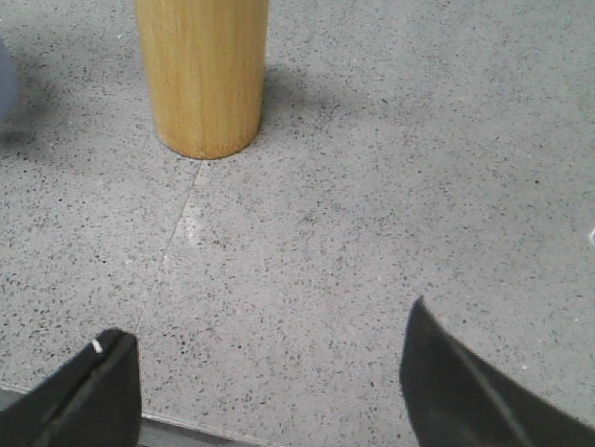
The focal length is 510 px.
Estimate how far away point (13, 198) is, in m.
0.345
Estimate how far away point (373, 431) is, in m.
0.268
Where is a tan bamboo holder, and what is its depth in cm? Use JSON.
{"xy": [201, 31], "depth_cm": 28.4}
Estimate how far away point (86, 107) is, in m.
0.397
